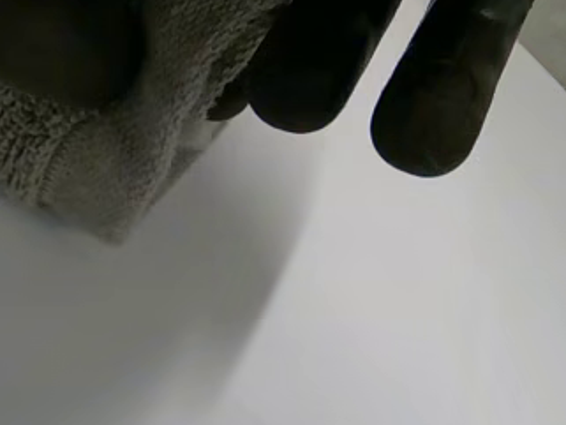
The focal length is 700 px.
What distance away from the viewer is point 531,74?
579 mm

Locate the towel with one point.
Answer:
[110, 166]

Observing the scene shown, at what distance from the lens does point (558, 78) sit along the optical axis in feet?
2.085

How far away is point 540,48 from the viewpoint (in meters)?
0.626

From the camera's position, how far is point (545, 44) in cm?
62.3
